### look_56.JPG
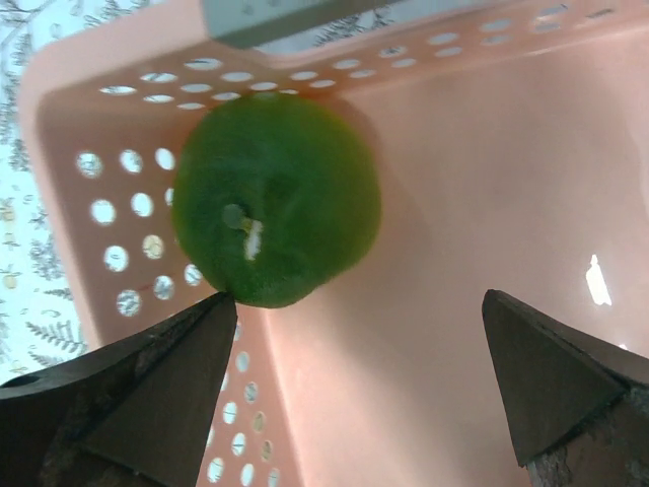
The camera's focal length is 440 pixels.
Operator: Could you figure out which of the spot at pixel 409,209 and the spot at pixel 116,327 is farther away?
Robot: The spot at pixel 409,209 is farther.
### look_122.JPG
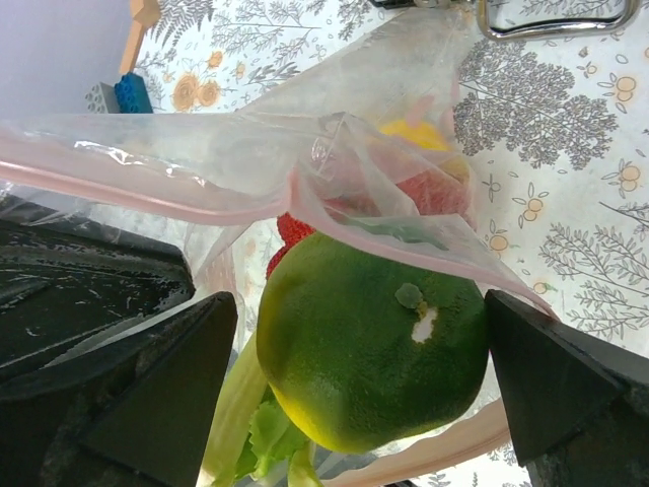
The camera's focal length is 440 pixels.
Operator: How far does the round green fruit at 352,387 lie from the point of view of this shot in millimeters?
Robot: About 113mm.
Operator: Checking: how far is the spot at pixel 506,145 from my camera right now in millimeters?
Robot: Close to 312mm.
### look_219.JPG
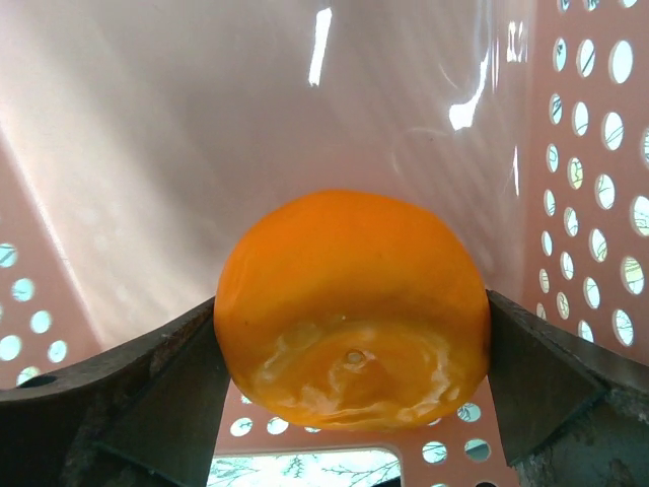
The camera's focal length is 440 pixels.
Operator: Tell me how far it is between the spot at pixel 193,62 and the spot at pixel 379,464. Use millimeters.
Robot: Close to 211mm.
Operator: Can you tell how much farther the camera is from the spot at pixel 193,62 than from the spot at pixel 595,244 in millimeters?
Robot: About 40mm further away.
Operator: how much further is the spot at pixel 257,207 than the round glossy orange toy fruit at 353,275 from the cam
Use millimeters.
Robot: Roughly 67mm farther from the camera.
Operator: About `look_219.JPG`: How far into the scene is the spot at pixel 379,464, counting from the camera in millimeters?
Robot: Maybe 233mm.
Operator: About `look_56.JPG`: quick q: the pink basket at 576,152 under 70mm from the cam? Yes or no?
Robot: No
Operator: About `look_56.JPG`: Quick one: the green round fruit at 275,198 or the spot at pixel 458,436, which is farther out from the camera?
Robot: The spot at pixel 458,436 is deeper.
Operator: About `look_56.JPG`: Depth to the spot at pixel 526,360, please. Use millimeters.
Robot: 107mm from the camera.
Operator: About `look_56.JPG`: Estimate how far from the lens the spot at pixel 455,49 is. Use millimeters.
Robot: Its depth is about 145mm.
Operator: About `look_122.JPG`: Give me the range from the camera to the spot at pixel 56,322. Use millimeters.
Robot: Somewhere near 120mm.
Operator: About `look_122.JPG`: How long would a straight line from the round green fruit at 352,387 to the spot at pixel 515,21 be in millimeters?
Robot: Roughly 316mm in a straight line.
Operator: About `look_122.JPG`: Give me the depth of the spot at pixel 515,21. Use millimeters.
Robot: The spot at pixel 515,21 sits about 315mm away.
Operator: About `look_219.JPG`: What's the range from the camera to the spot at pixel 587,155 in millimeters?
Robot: It's roughly 111mm from the lens.
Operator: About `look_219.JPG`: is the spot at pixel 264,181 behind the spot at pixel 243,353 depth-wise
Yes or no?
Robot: Yes
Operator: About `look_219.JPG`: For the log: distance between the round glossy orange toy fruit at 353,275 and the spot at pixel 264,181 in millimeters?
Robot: Approximately 75mm.
